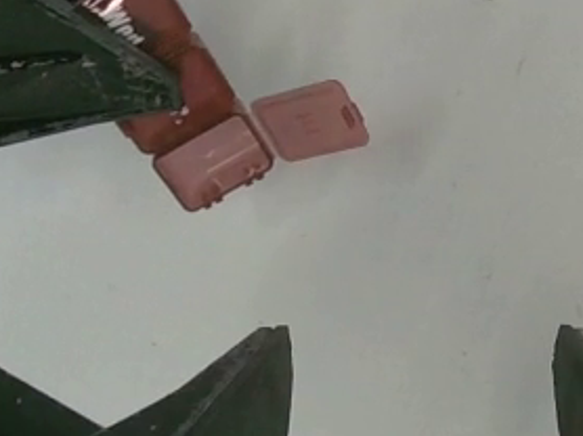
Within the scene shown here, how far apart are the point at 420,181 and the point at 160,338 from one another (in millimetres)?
138

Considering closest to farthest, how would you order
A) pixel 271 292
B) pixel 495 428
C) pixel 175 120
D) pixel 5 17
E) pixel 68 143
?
pixel 5 17 < pixel 175 120 < pixel 495 428 < pixel 271 292 < pixel 68 143

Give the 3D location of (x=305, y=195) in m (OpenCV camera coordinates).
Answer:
(0.007, -0.010, 0.373)

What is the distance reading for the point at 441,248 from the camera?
34.5 cm

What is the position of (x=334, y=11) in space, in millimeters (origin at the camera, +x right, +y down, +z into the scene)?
(21, -95, 385)

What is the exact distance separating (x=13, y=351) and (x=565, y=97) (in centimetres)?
28.1

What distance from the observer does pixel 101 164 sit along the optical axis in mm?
414

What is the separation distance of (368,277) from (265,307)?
4.9 centimetres

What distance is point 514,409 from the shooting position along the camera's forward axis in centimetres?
32.1

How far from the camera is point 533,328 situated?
1.063 feet

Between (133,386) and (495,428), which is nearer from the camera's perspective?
(495,428)

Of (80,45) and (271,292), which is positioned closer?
(80,45)

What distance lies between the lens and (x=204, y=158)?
299 mm

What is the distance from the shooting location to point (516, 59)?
349 millimetres

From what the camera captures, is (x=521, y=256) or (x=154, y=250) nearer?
(x=521, y=256)

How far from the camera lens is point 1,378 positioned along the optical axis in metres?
0.413

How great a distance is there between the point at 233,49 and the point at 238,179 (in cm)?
11.8

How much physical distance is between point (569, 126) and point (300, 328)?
144 millimetres

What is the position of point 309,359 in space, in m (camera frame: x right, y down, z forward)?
(0.008, 0.061, 0.357)

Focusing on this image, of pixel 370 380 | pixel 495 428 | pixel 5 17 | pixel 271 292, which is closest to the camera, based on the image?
pixel 5 17

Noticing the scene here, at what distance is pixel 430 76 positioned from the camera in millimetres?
362

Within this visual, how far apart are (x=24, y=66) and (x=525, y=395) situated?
217 mm

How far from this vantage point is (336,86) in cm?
28.5
